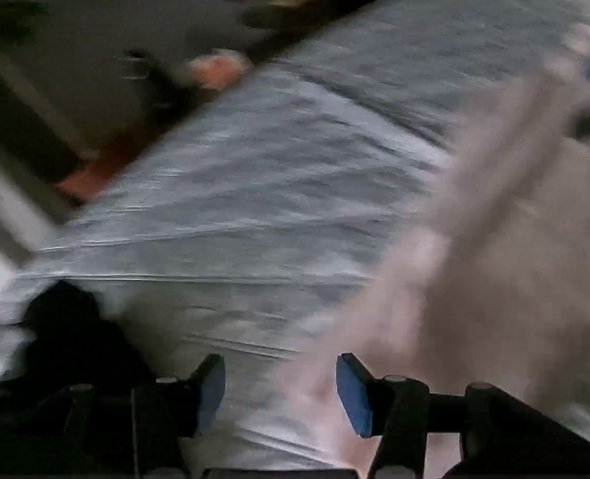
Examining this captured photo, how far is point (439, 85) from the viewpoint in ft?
1.046

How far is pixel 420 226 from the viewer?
224mm

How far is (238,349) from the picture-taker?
9.03 inches

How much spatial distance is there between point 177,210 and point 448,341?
0.302m

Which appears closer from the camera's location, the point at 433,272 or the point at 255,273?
the point at 433,272

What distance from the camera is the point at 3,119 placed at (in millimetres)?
1052

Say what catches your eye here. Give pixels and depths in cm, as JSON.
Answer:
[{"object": "quilt", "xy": [241, 189], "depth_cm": 35.4}]

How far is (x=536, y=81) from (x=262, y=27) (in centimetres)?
98.7

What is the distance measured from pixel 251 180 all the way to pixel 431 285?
0.688ft

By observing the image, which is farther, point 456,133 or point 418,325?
point 456,133

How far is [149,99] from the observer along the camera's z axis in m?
1.149

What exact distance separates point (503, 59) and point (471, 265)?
0.791 ft

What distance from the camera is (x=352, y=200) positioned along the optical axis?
0.887ft

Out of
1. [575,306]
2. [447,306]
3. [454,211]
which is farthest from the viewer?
[454,211]

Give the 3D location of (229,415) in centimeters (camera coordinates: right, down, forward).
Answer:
(-3.6, 9.6, 19.9)

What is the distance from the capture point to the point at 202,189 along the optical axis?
391 millimetres

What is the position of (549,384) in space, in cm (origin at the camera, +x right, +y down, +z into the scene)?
(10.8, 5.8, 13.2)

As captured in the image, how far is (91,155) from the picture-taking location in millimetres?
979
